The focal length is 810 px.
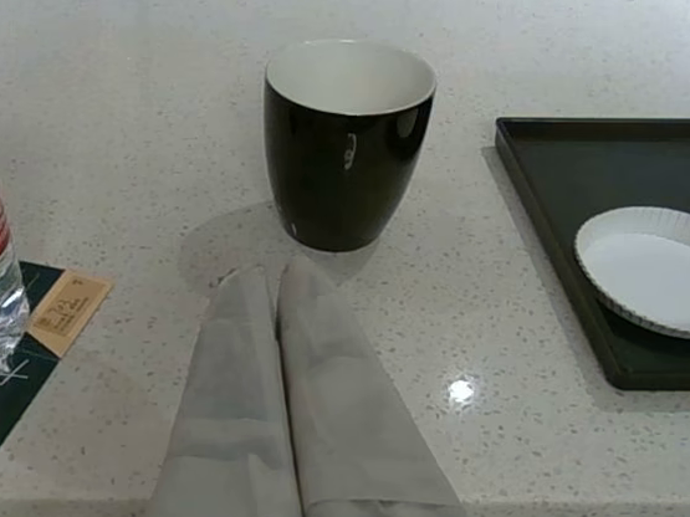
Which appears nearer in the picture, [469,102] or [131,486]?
[131,486]

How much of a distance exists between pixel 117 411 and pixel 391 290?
0.559 ft

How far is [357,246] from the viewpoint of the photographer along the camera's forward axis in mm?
480

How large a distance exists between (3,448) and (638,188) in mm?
421

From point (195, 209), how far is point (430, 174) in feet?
0.525

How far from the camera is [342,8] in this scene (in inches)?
30.38

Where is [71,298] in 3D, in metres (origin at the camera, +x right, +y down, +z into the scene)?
(-0.146, 0.021, 0.418)

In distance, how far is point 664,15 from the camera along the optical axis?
802 millimetres

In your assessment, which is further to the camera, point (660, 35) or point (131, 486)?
point (660, 35)

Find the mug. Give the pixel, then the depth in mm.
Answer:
[346, 144], 422 mm

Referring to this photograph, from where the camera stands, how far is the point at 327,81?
486mm

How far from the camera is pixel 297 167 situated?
439 mm

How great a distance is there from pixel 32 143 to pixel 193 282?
0.622 feet

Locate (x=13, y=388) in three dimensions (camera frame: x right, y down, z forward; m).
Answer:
(-0.157, 0.061, 0.363)

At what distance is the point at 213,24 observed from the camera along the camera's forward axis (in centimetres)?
72.4

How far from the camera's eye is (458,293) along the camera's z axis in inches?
18.23

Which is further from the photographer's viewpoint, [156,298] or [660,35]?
[660,35]

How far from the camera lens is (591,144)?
23.67 inches
